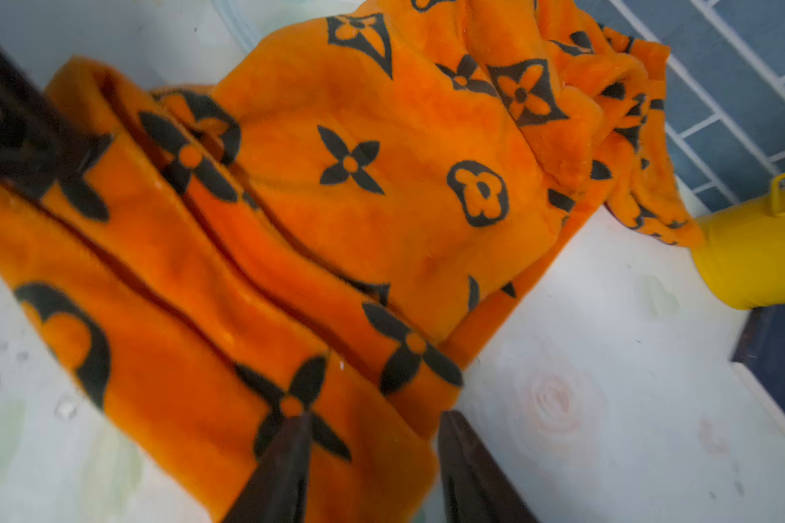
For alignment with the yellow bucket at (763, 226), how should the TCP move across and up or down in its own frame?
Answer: right: 0.338m, down: 0.035m
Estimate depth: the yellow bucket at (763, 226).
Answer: around 0.287m
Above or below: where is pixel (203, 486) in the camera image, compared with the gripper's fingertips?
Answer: below
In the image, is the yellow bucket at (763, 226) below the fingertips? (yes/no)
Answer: no
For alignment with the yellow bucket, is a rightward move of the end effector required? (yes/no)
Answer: yes
